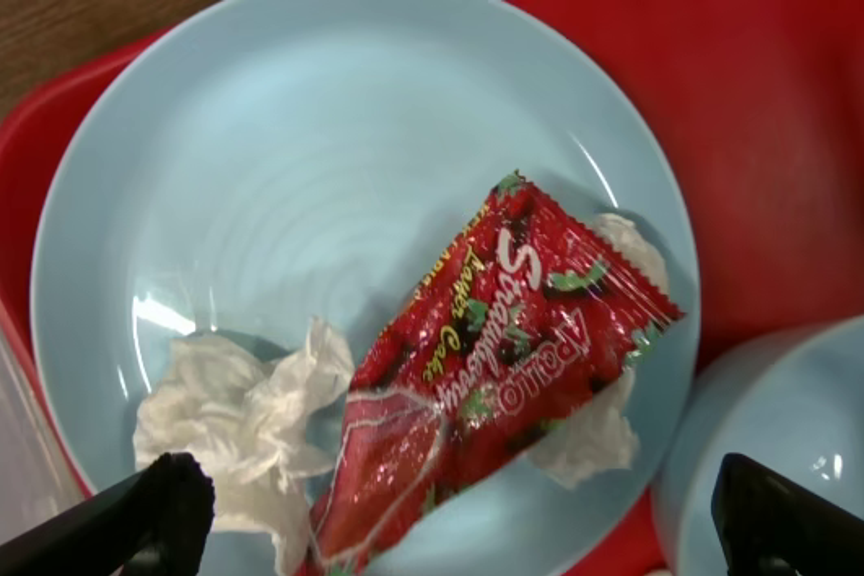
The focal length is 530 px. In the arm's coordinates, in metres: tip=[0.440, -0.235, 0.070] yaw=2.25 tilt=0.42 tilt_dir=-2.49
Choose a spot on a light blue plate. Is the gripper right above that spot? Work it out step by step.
Light blue plate: at (293, 148)
Going straight down, the gripper lands at: (456, 418)
Offset right in the image ≈ -0.049 m
Offset up in the image ≈ 0.074 m
Image right, in the arm's axes = (cos(yaw), sin(yaw)) = (cos(2.25), sin(2.25)) = (-0.628, 0.778)
Image up, in the arm's axes = (-sin(yaw), cos(yaw)) = (-0.778, -0.628)
Move = offset right × image right + offset up × image up = -0.049 × (-0.628, 0.778) + 0.074 × (-0.778, -0.628) = (-0.027, -0.085) m
Target = tip + move = (0.440, -0.235) + (-0.027, -0.085) = (0.413, -0.320) m
Length of the move = √((-0.027)² + (-0.085)²) = 0.089 m
Lined up (within 0.02 m)? 0.089 ≥ 0.02, so no
